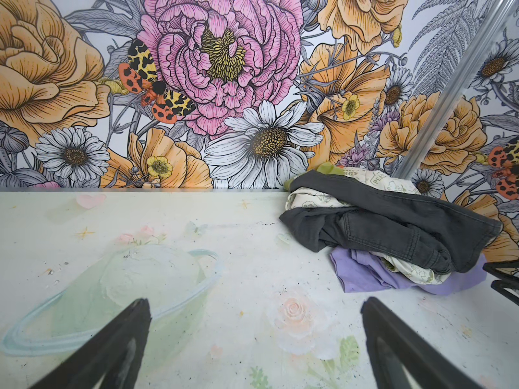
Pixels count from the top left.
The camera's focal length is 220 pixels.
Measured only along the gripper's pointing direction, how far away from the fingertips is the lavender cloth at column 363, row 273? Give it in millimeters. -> 263 mm
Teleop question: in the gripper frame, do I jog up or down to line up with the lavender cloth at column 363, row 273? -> down
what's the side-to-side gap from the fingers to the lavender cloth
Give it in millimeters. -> right: 222 mm
